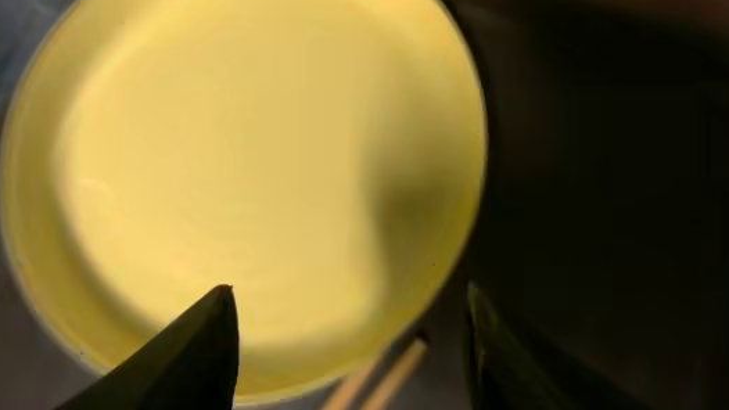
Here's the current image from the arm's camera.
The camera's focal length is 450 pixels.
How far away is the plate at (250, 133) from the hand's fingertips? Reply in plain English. Measured from the fingertips, the plate is 10.6 cm away.
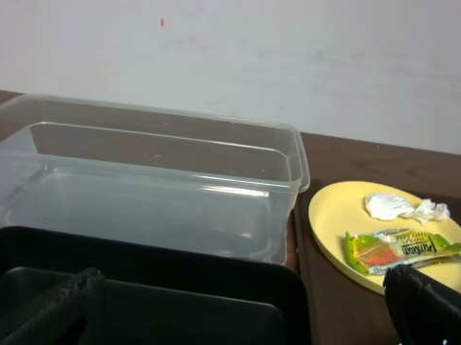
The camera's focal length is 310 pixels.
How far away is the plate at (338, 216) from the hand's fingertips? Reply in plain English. Measured from the fingertips, the plate is 31.6 cm away.
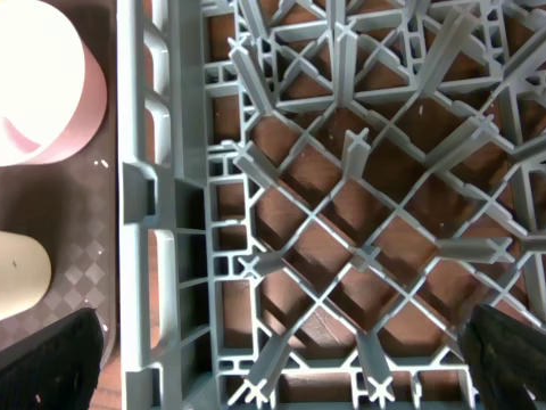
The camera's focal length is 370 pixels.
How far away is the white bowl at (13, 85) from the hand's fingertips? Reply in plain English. Measured from the fingertips, the white bowl at (13, 85) is 32.1 cm away.
